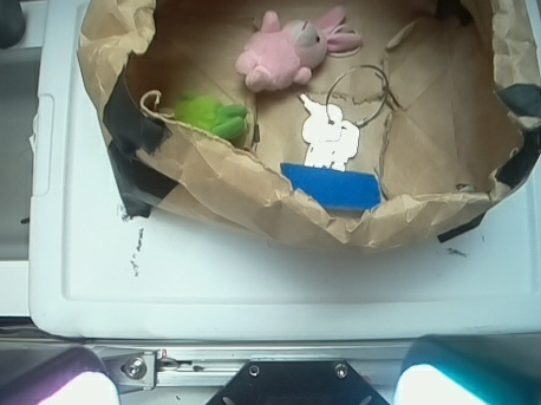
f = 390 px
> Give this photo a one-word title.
Toys
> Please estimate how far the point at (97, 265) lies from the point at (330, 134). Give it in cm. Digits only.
20.6
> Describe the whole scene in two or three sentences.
A brown paper container with rough edges and black tape sits on a white surface, seen from above. Inside are a pink plush rabbit, a fuzzy green item, a flat white cutout on a metal ring and a blue block-like piece. Parts of a gripper show along the bottom edge, with a glowing light on each side.
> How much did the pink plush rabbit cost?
The photo can't tell me what the rabbit cost.
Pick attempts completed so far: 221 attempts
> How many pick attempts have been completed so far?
221 attempts
